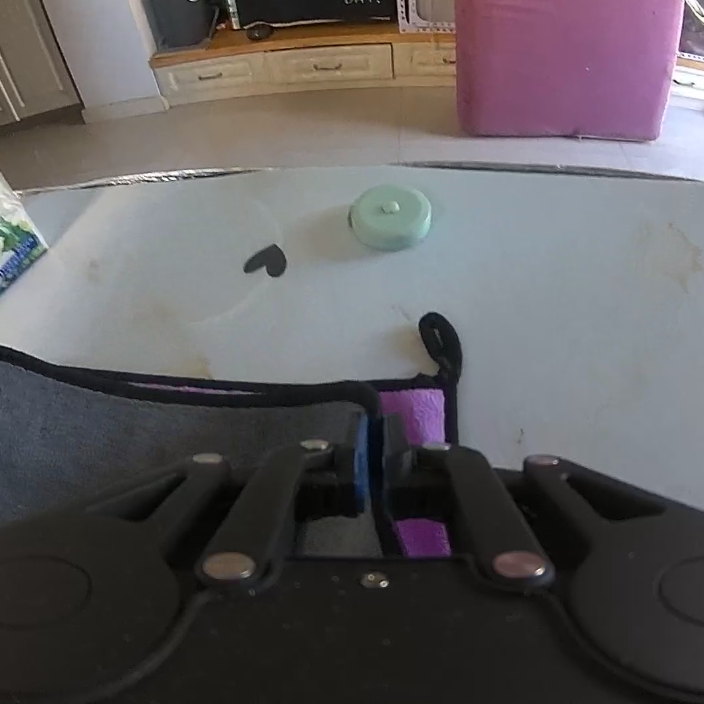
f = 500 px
the pink cushion camera depth	124.2 cm
width (the small round lid)	5.0 cm
range to the small round lid	30.1 cm
